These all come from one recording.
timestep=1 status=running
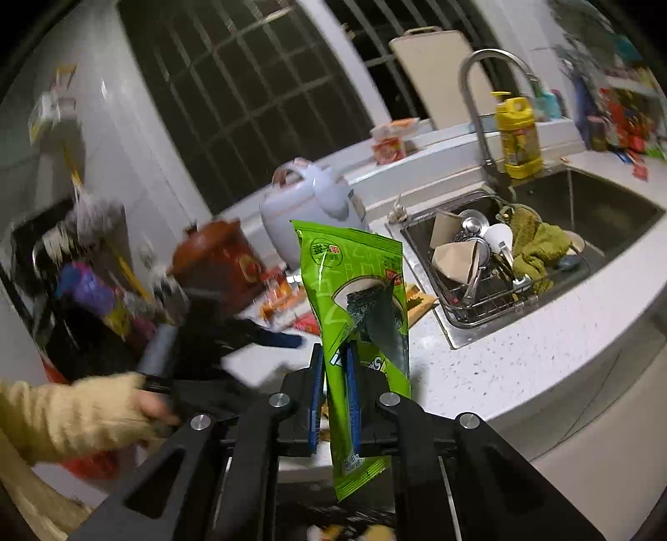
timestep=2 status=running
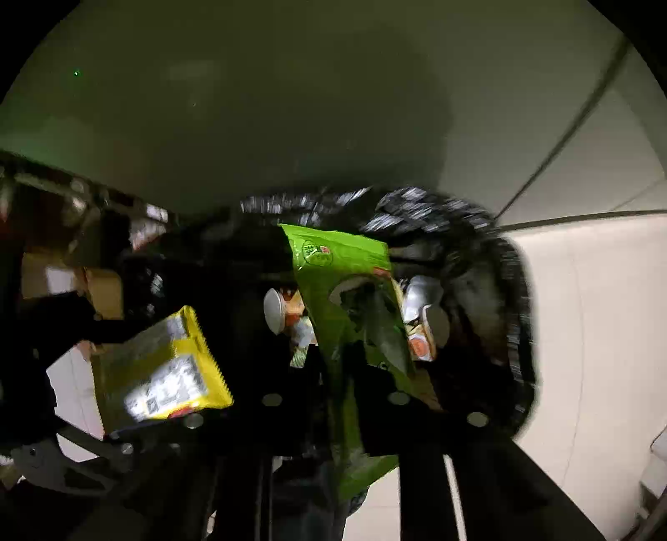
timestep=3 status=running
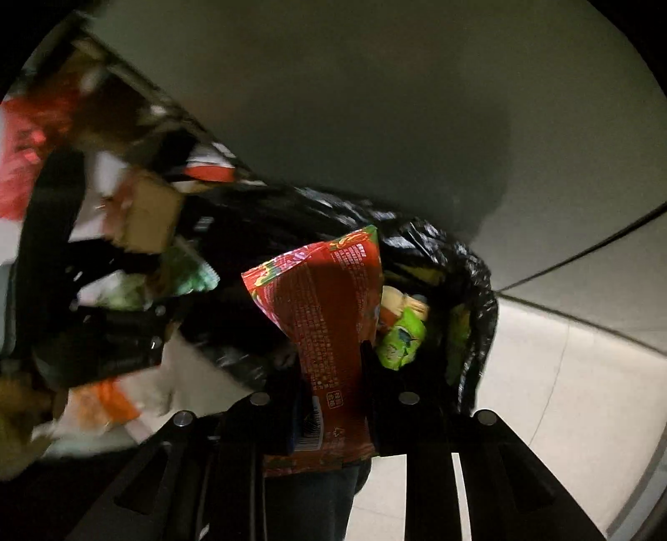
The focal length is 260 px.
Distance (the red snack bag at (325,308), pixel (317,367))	2.4 cm
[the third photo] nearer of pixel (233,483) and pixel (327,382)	Pixel (233,483)
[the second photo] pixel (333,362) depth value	10.5 cm
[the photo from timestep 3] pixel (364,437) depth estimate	9.1 cm
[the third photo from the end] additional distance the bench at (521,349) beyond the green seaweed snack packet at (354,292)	9.0 cm
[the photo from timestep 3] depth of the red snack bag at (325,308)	10.4 cm
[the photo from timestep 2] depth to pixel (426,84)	9.4 cm
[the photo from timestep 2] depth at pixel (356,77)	9.0 cm
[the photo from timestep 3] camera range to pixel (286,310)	10.3 cm
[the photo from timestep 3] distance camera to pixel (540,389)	45.4 cm
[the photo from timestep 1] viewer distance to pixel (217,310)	16.5 cm
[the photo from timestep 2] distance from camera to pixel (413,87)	9.6 cm
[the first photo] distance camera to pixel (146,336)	64.1 cm
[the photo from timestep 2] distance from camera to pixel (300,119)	12.0 cm
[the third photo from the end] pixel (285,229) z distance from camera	47.8 cm
